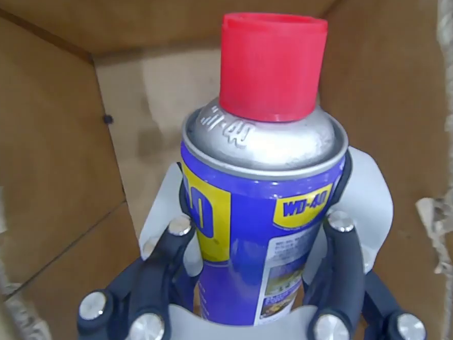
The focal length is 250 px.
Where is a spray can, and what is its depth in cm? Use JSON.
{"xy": [263, 156], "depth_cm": 7.6}
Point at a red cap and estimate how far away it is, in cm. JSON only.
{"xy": [272, 55], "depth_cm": 6.9}
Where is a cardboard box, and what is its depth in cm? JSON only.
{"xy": [64, 23], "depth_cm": 15.1}
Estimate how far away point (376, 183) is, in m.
0.10
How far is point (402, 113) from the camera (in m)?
0.14
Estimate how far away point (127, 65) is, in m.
0.23
